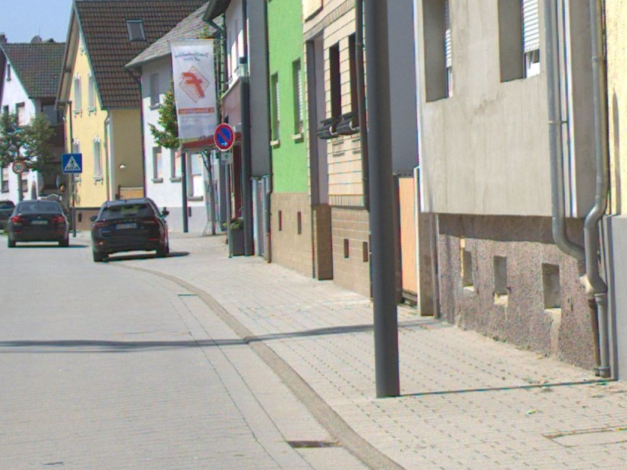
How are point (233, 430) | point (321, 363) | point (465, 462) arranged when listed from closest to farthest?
point (465, 462)
point (233, 430)
point (321, 363)

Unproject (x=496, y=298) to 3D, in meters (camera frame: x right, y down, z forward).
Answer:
(1.77, 0.61, 25.11)

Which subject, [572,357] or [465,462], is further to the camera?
[572,357]

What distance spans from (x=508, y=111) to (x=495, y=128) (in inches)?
32.7

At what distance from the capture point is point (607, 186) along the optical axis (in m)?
18.8

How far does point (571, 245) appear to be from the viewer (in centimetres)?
2078

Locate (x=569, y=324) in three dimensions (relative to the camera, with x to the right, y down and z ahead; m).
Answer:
(2.07, 0.72, 21.10)

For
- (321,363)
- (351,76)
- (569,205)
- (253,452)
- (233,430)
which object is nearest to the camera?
(253,452)

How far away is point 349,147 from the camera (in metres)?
42.9

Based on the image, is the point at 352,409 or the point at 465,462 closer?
the point at 465,462

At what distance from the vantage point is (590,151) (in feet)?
62.7

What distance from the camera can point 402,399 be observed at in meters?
18.5

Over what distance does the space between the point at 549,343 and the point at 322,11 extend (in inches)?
903

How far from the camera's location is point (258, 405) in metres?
19.0

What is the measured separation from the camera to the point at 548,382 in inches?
754

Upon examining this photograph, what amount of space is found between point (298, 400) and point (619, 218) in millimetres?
2762

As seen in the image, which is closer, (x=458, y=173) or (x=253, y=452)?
(x=253, y=452)

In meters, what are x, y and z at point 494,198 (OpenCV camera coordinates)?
(1.68, -0.34, 23.99)

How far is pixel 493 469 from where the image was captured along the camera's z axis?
13978mm

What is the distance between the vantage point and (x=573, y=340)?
20811 millimetres

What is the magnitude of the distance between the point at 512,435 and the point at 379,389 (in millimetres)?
4027

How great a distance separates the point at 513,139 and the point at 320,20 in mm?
22556

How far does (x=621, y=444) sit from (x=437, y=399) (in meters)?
3.74
